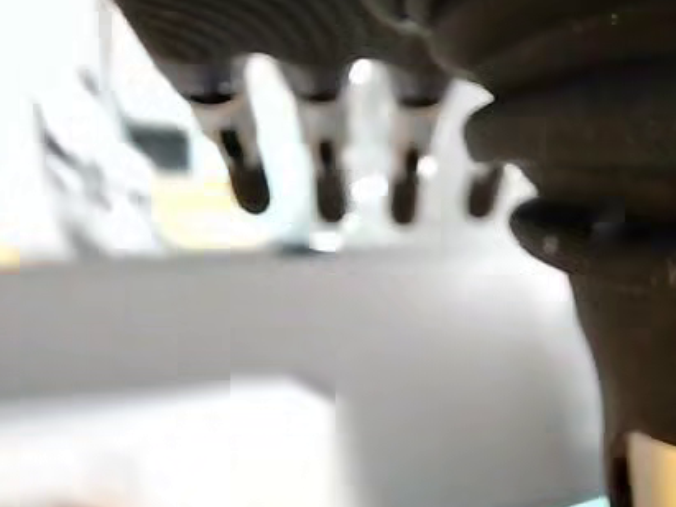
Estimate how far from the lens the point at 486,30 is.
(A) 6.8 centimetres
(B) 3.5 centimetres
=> A
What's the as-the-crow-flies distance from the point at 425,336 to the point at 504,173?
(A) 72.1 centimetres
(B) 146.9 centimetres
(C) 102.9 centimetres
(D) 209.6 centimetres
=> C
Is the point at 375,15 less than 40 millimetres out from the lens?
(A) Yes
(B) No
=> B
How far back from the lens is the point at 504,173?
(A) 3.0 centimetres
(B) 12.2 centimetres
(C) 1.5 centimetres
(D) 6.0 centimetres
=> B
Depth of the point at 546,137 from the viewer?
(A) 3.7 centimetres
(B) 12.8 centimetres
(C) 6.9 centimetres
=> C
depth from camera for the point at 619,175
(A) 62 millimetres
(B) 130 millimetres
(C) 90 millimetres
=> A
